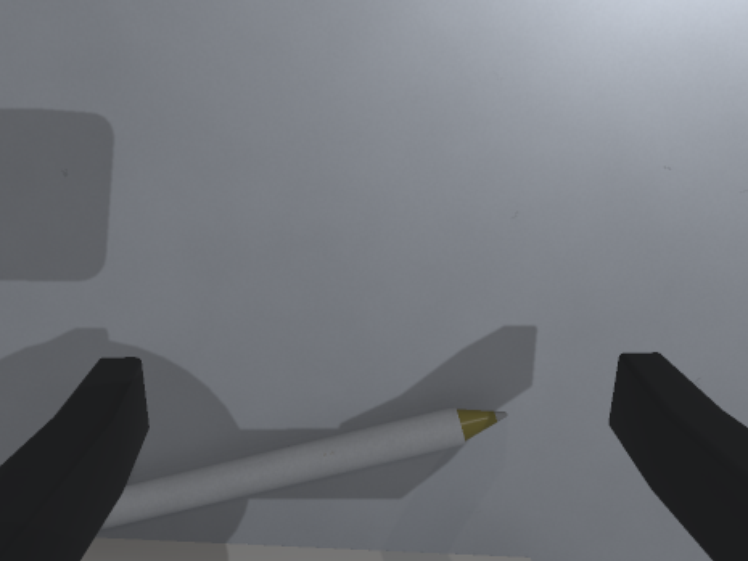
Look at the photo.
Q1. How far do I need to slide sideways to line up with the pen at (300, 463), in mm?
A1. Just about 18 millimetres left.

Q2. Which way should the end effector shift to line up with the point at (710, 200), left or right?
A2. The answer is right.

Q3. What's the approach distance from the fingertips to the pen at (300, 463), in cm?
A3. About 2.1 centimetres, forward only.

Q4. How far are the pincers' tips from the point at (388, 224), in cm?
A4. approx 4.0 centimetres

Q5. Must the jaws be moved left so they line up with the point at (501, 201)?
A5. no

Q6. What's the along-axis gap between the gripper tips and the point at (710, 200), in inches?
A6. 1.2 inches in the pointing direction.

